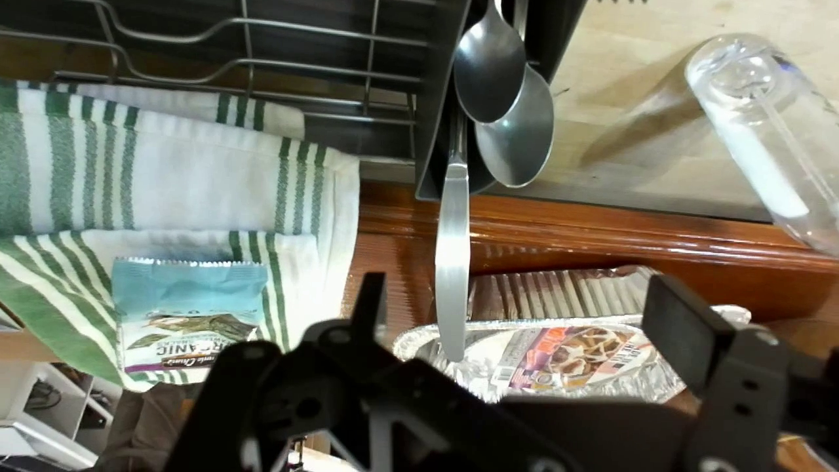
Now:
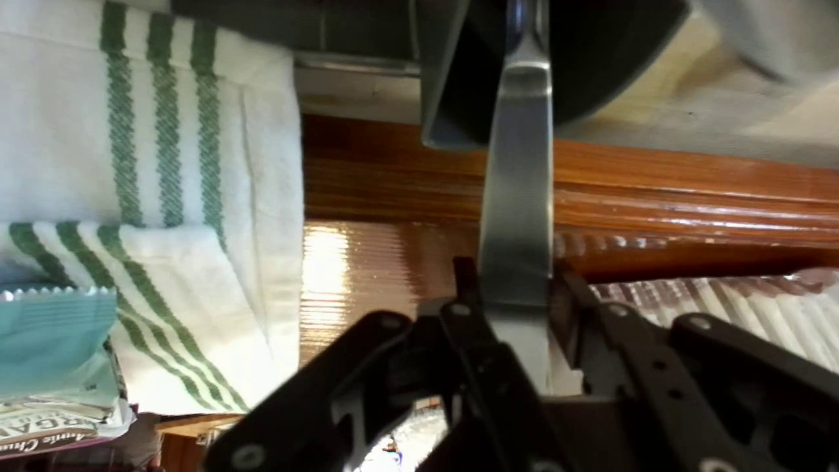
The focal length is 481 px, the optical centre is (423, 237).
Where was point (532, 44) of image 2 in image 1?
[458, 157]
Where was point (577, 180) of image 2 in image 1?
[495, 217]
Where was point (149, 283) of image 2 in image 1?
[277, 263]
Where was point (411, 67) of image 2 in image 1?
[411, 161]
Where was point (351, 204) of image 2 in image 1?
[379, 226]
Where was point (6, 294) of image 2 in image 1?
[220, 264]
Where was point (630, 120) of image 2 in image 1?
[554, 180]
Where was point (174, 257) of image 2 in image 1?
[295, 249]
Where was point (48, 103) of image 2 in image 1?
[253, 178]
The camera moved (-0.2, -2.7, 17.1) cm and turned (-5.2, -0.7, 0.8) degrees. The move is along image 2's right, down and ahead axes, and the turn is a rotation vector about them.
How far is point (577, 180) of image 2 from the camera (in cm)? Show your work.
In image 1: (495, 217)
Lens distortion: small
Without the rotation = (495, 217) rotated by (5.2, 0.7, -0.8) degrees = (501, 172)
Disparity in x = 501 − 577 = -76 px
Pixels from centre = 501 − 423 = 78 px
Depth = (focal length × move right − pixels from centre × move ahead) ÷ disparity = (481 × (-0.2) − 78 × 17.1) ÷ (-76) = (-96.2 − 1333.8) ÷ (-76) = -1430 ÷ (-76) = 18.8 cm
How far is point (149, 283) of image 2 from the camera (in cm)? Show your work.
In image 1: (277, 263)
Lens distortion: small
Without the rotation = (277, 263) rotated by (5.2, 0.7, -0.8) degrees = (284, 221)
Disparity in x = 284 − 149 = 135 px
Pixels from centre = 284 − 423 = -139 px
Depth = (focal length × move right − pixels from centre × move ahead) ÷ disparity = (481 × (-0.2) − (-139) × 17.1) ÷ 135 = (-96.2 − (-2376.9)) ÷ 135 = 2280.7 ÷ 135 = 16.9 cm
